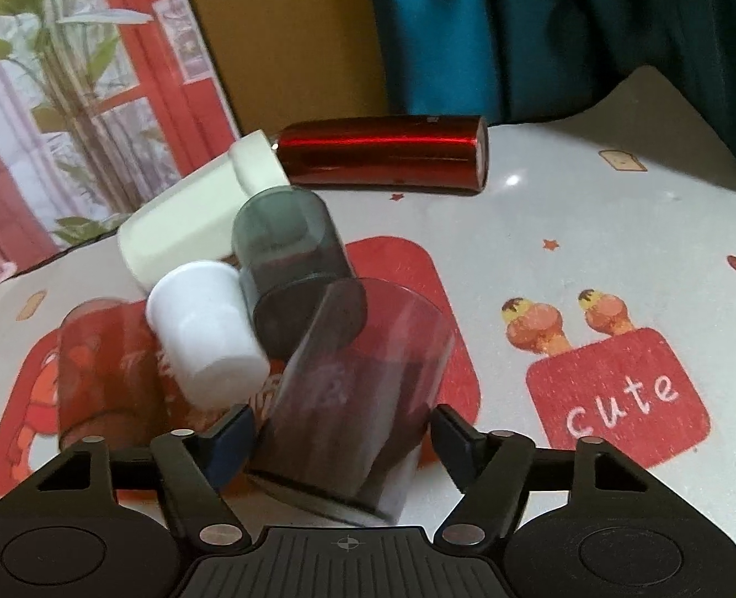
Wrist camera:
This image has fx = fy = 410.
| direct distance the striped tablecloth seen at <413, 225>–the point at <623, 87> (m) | striped tablecloth not found |
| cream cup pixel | <186, 219> |
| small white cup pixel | <208, 335> |
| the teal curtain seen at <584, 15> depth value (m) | 0.286 |
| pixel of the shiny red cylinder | <385, 158> |
